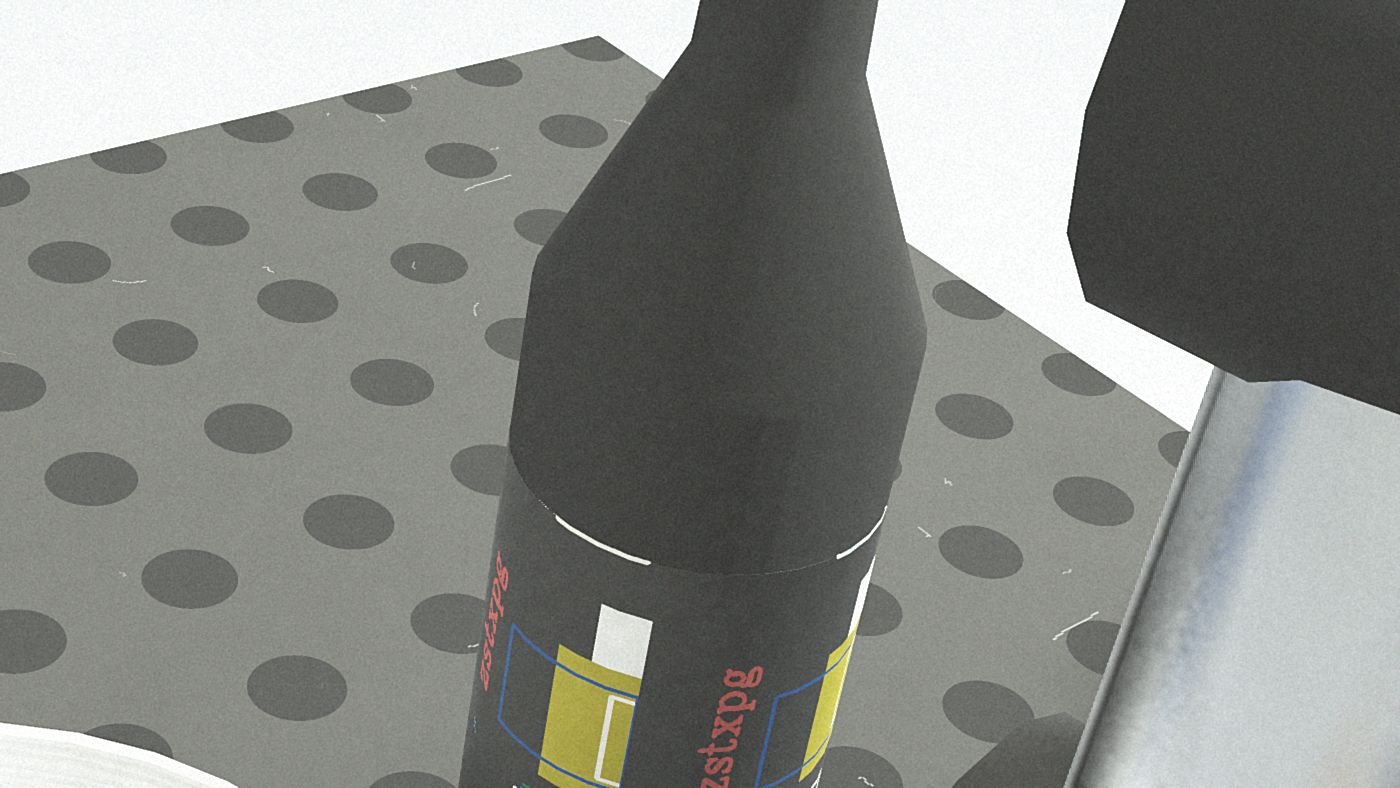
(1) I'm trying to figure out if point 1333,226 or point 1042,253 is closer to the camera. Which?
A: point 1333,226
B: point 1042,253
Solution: A
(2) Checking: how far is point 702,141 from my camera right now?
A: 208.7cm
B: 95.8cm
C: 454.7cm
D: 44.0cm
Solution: D
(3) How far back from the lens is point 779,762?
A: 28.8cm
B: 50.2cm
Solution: B
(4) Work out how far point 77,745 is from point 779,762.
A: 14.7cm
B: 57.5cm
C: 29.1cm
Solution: A
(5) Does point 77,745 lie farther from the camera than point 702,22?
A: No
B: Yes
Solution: B
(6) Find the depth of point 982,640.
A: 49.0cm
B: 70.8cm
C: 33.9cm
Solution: B
